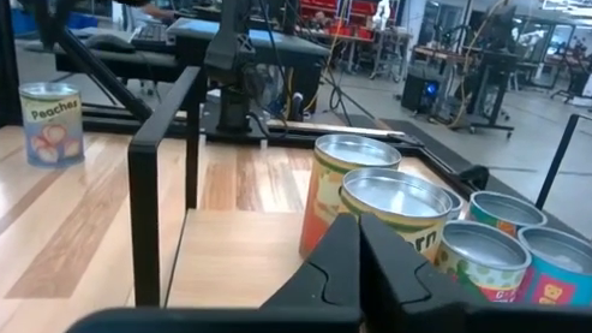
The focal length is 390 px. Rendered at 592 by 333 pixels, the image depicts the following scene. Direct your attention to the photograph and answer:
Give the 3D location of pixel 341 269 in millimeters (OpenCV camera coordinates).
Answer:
(8, 19, 71)

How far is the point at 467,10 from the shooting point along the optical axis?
13.742 ft

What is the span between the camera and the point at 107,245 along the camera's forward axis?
0.40 meters

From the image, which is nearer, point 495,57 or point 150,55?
point 150,55

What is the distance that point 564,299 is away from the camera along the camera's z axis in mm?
264

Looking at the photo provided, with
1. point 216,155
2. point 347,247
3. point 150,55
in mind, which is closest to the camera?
point 347,247

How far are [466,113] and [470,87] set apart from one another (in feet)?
0.95

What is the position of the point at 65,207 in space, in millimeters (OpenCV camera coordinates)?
(-259, 46, 452)

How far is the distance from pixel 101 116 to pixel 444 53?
413.3 cm

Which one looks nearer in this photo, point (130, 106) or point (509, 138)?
point (130, 106)

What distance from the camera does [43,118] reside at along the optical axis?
0.51m

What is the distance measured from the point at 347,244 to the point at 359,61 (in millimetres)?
4733

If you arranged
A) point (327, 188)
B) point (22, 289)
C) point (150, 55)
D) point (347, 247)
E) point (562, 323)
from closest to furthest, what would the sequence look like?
point (562, 323), point (347, 247), point (327, 188), point (22, 289), point (150, 55)

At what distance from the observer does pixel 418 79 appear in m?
4.17

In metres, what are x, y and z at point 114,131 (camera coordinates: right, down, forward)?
(-0.315, -0.061, 0.695)

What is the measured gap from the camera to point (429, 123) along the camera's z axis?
13.271 ft

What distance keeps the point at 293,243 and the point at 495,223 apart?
0.570 feet

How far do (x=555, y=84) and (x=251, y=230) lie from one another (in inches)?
198.95

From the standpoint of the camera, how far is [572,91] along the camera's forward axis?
4302 mm

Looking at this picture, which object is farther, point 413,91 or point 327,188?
point 413,91

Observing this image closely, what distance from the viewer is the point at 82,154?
1.871ft

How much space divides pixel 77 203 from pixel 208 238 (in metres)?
0.21

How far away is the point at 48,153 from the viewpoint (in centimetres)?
53.1
